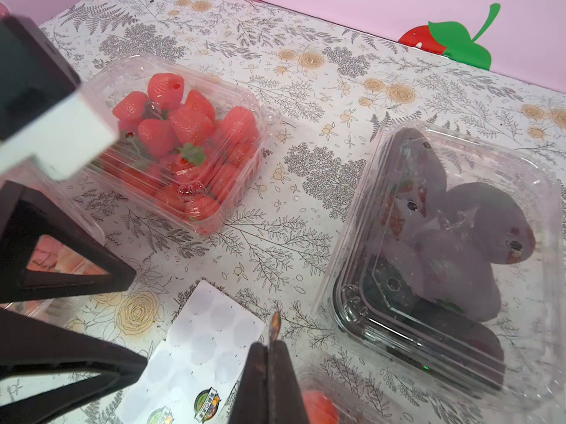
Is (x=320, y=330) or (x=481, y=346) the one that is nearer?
(x=481, y=346)

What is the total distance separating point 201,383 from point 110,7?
2.130 ft

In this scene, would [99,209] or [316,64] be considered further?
[316,64]

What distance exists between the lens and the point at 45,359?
0.10 meters

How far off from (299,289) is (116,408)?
0.593 feet

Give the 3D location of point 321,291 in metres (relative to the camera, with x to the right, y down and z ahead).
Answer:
(0.036, 0.072, 0.274)

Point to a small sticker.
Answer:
(275, 322)

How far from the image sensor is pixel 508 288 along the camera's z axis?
283mm

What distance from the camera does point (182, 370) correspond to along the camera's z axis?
9.26 inches

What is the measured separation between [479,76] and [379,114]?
187mm

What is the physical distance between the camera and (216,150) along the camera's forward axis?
0.28 metres

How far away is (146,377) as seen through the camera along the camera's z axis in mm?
232

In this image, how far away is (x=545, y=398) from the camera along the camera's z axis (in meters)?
0.24

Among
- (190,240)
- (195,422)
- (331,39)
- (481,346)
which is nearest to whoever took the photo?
(481,346)

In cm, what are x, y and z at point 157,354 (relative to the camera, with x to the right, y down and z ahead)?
(-11.2, 11.8, 24.0)

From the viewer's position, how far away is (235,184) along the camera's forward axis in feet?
0.90

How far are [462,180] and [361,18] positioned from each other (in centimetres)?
34.5

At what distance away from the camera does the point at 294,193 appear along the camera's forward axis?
32.5 cm
